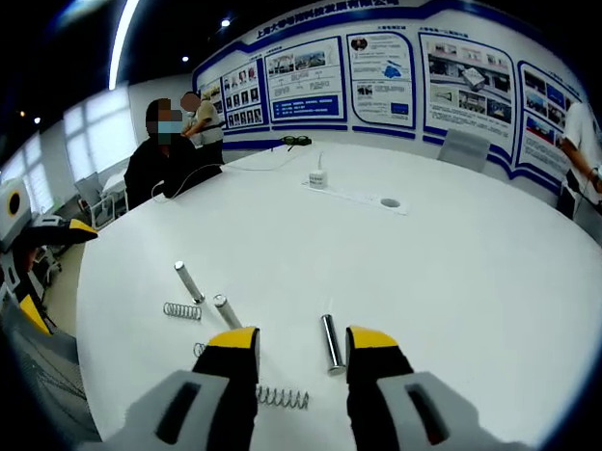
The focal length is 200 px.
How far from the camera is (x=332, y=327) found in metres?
0.168

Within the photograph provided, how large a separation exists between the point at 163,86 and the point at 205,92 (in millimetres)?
1145

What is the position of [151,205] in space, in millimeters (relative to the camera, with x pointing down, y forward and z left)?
(-68, 522, 477)

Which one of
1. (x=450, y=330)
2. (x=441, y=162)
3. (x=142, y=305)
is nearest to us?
(x=450, y=330)

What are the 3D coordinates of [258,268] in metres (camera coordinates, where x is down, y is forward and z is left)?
(0.056, 0.257, 0.056)

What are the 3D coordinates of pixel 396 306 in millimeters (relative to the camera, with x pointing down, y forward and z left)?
(85, 186, -101)

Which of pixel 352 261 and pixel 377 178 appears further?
pixel 377 178

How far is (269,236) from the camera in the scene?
0.318 meters

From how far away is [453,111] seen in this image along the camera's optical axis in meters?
1.232

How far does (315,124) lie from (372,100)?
0.805 m

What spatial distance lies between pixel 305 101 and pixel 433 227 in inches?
96.56

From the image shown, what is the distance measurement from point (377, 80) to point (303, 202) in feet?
6.455

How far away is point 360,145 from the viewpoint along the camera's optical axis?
2083 millimetres

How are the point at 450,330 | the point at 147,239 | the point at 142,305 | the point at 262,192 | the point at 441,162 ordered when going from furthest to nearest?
the point at 441,162, the point at 262,192, the point at 147,239, the point at 142,305, the point at 450,330

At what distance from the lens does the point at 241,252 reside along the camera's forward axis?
11.37 inches

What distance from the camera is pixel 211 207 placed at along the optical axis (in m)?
0.438

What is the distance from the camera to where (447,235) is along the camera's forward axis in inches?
10.90

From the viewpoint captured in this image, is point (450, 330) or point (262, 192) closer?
point (450, 330)

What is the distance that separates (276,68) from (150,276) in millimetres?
2882

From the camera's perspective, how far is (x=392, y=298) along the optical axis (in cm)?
19.6

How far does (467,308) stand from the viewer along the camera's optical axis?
159mm

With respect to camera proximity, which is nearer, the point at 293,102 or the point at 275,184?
the point at 275,184

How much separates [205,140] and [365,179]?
2114 millimetres
